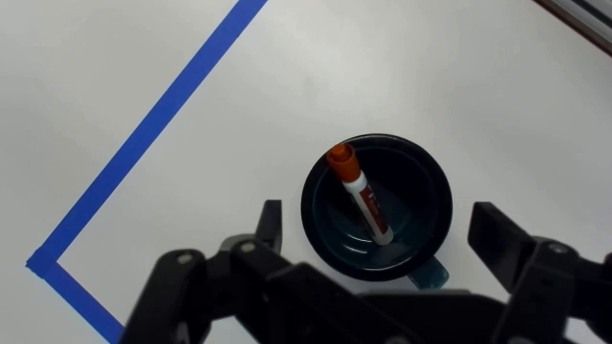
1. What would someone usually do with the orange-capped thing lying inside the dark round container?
It's a marker, normally used for writing or drawing.
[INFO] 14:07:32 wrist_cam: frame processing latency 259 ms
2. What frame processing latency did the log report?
259 ms
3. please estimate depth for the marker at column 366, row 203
25.9 centimetres
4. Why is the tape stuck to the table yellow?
It isn't yellow; the tape is blue.
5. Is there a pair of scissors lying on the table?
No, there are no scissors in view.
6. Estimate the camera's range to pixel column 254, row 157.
34.3 centimetres
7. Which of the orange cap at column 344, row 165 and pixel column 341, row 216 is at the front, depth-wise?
The orange cap at column 344, row 165
